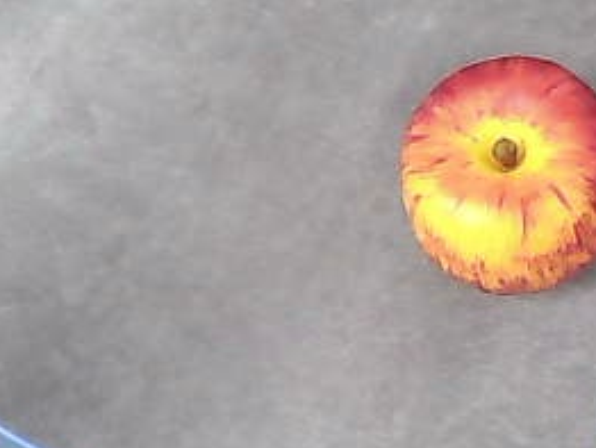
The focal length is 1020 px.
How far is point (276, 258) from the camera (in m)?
0.393
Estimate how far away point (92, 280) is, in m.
0.422
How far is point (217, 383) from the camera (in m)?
0.382
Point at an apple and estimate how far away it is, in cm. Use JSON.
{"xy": [512, 169], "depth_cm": 30.4}
